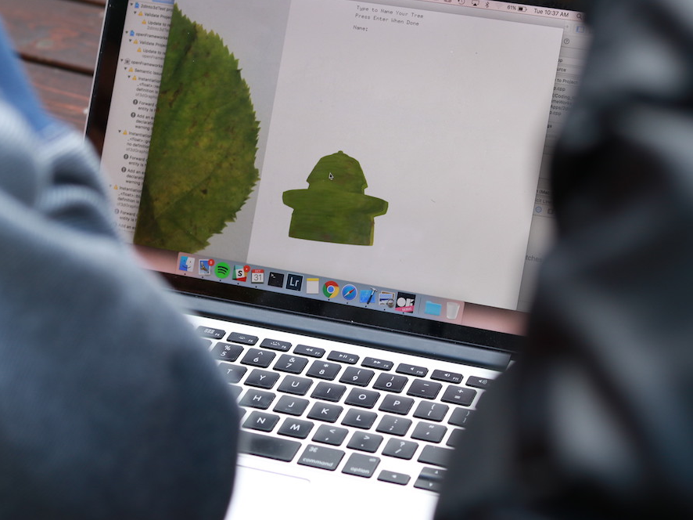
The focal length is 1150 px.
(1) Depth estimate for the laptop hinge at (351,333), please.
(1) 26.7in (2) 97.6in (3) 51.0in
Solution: 1
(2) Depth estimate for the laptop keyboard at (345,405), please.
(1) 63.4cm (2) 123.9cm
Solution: 1
